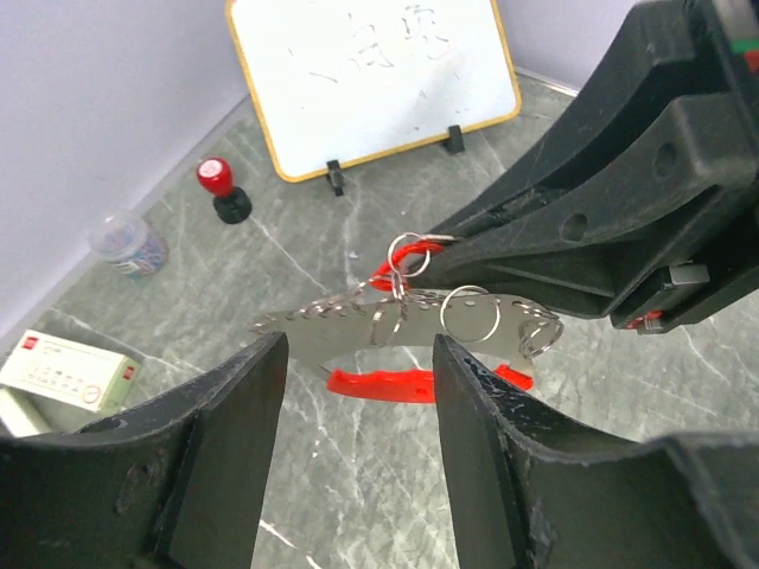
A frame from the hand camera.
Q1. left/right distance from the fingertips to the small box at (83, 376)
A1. left by 27.9 centimetres

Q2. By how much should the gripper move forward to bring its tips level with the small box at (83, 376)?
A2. around 12.9 centimetres

